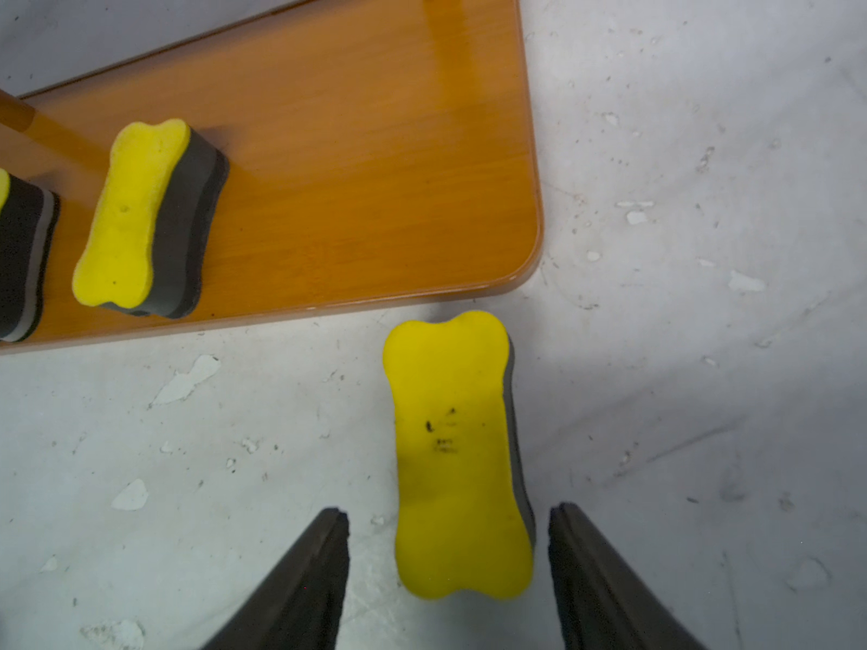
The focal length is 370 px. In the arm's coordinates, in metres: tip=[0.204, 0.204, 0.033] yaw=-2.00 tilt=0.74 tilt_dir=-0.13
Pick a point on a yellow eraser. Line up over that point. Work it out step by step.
Yellow eraser: at (454, 450)
Spot straight below the gripper: (450, 523)
Gap right in the image ≈ 0.002 m
Gap up in the image ≈ 0.017 m
Image right, in the arm's axes = (cos(yaw), sin(yaw)) = (cos(-2.00), sin(-2.00)) = (-0.416, -0.909)
Image up, in the arm's axes = (-sin(yaw), cos(yaw)) = (0.909, -0.416)
Move = gap right × image right + gap up × image up = 0.002 × (-0.416, -0.909) + 0.017 × (0.909, -0.416) = (0.015, -0.009) m
Goal = tip + move = (0.204, 0.204) + (0.015, -0.009) = (0.219, 0.195) m
Distance to move = √(0.015² + (-0.009)²) = 0.017 m
Already lined up (within 0.02 m)? 0.017 < 0.02, so yes
